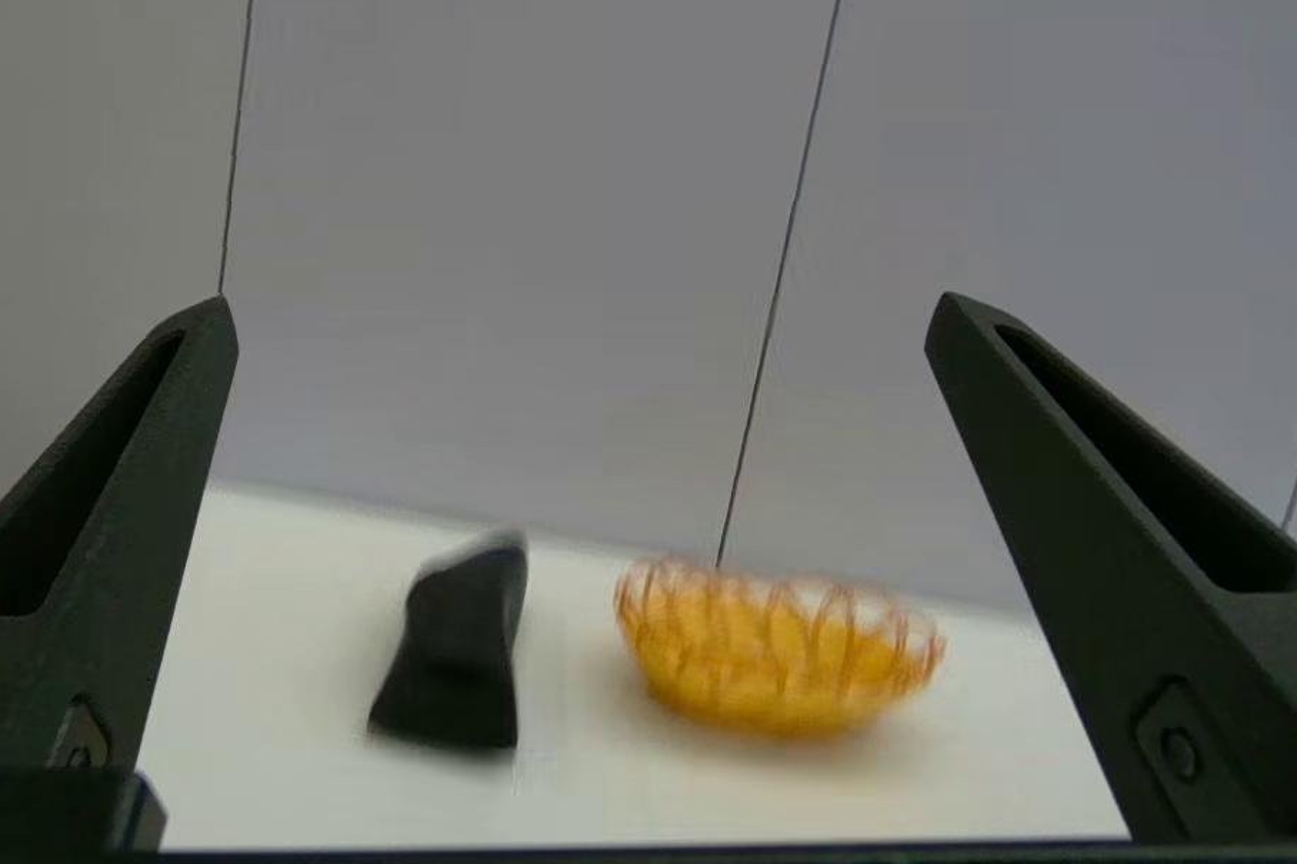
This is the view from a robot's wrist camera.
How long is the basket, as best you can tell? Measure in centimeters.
Around 17 cm.
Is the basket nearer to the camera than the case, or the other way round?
The case.
